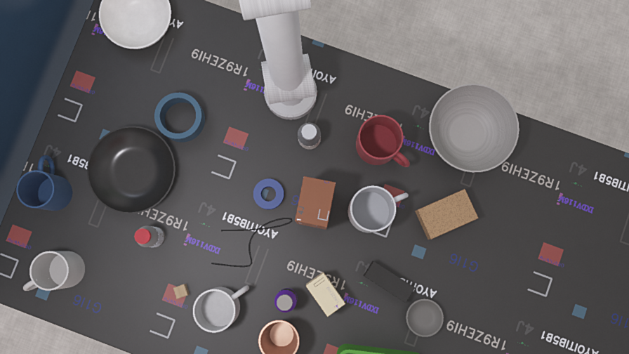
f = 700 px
[request] How far back from the lens is the bowl located at [135, 21] in centimetres? Leave out the unit.
[reply] 152
[request] What is the depth value of the spot at [87, 246] in centimetres? Leave out the unit.
[reply] 148
[request] Please report the distance between the lens and the block located at [181, 291]. Give it in centimetres. Leave out the unit.
[reply] 144
[request] Compute the depth of the bottle located at [309, 136] in camera coordinates. Give it in centimetres. Leave out the unit.
[reply] 140
